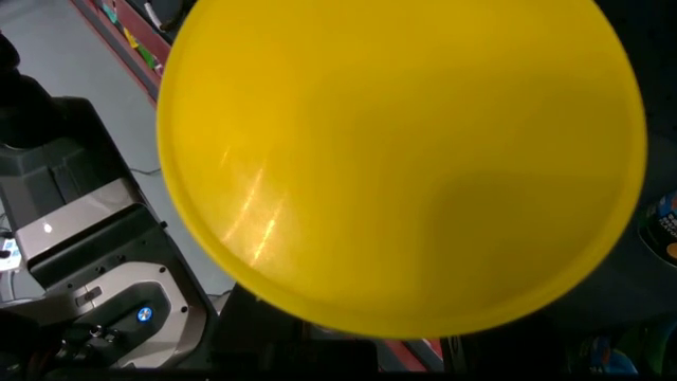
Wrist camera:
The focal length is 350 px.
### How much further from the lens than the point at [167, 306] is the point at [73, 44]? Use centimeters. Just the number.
120.9

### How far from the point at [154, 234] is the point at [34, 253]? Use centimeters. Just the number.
13.6

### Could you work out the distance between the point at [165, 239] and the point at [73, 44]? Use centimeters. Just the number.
170.7

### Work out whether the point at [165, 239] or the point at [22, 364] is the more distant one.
point at [165, 239]

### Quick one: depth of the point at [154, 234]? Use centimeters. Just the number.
46.6

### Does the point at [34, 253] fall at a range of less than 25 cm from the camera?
no

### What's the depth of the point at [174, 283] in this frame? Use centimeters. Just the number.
42.0

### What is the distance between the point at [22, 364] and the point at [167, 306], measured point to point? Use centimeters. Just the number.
12.8

